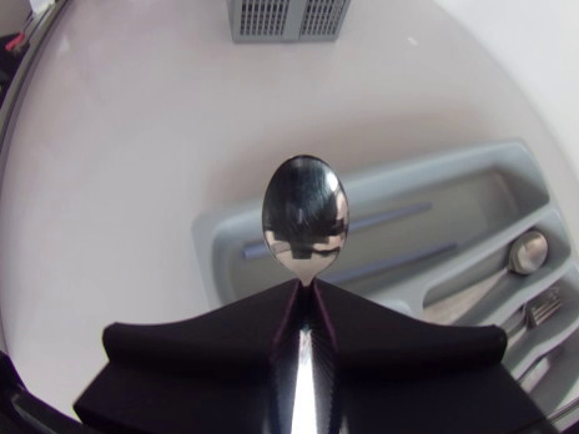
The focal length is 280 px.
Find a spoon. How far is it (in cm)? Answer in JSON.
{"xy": [305, 205], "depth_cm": 10.1}
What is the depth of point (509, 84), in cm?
44.6
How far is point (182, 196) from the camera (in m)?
0.216
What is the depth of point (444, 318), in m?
0.211
